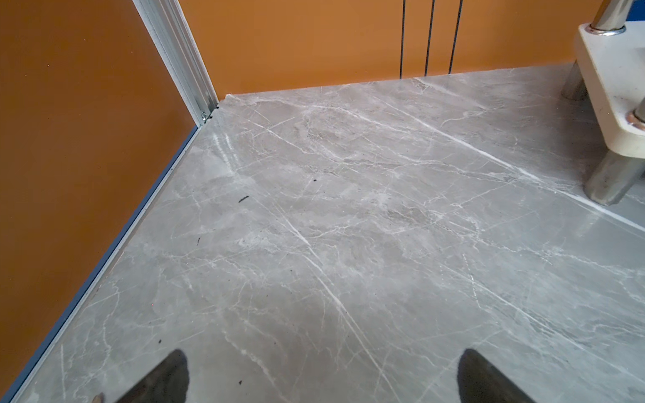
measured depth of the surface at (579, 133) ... 0.286 m.
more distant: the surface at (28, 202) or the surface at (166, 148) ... The surface at (166, 148).
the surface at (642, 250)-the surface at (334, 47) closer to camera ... The surface at (642, 250).
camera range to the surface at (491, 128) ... 0.313 m.
